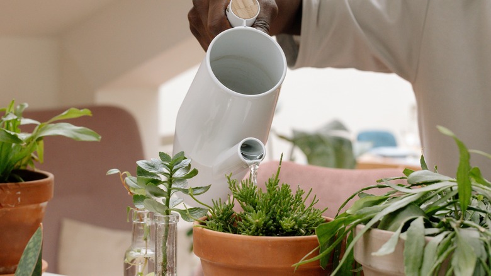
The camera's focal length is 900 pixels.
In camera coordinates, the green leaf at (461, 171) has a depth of 108 cm.
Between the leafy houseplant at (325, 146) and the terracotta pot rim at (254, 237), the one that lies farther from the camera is the leafy houseplant.
